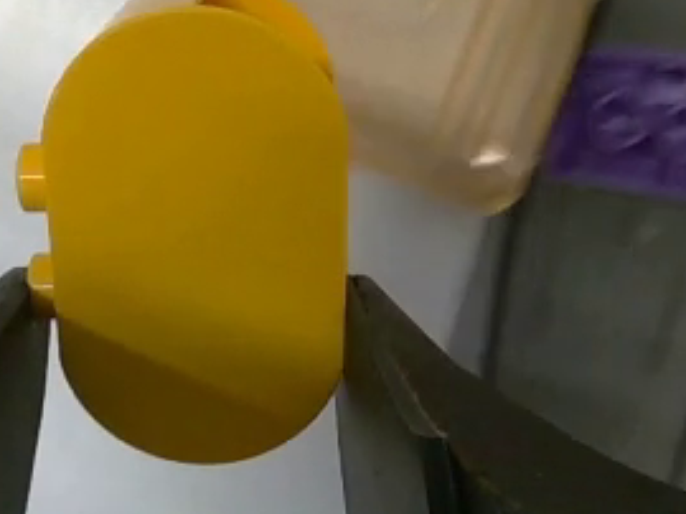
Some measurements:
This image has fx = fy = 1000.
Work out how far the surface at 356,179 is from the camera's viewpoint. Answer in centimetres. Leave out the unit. 26.0
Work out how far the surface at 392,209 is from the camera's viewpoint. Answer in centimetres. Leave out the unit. 26.2
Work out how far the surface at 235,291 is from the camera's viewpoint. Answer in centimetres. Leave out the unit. 14.3
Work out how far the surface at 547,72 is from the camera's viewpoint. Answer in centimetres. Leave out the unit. 25.9
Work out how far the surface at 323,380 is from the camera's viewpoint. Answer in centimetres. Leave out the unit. 14.8
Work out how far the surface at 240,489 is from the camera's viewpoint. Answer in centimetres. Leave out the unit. 27.0
